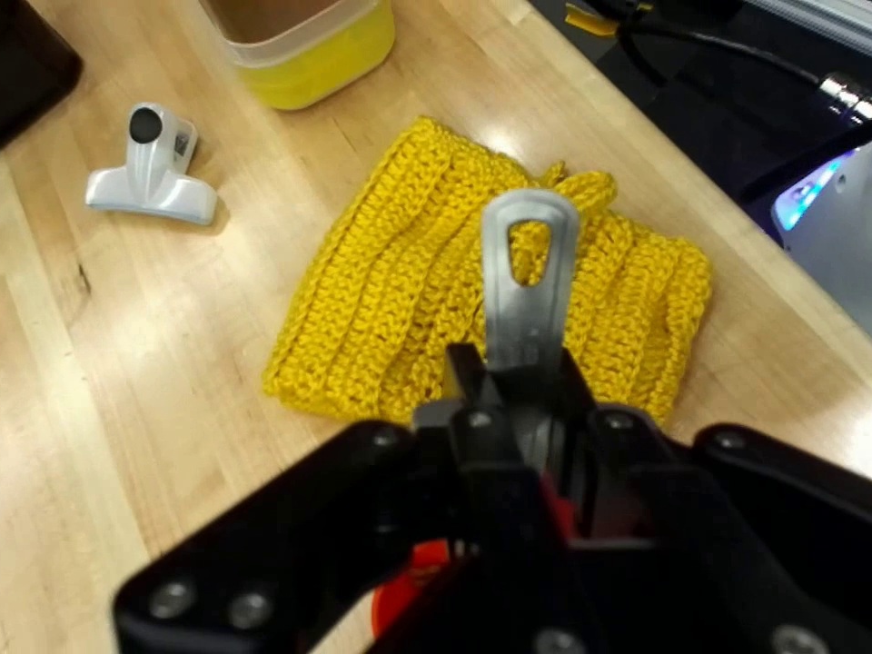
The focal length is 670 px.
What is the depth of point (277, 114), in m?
0.442
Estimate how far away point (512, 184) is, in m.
0.348
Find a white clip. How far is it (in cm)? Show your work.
Location: (153, 173)
Edges: (148, 214), (164, 108)
Apparent size = sqrt((164 - 148)^2 + (214 - 108)^2) = 107 px
Physical size ≈ 6.5 cm
Depth = focal length * physical size / apparent size = 670 * 6.5 / 107 = 40.7 cm
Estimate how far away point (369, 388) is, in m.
0.312
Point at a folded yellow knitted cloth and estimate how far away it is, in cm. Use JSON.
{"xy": [394, 308], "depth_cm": 32.4}
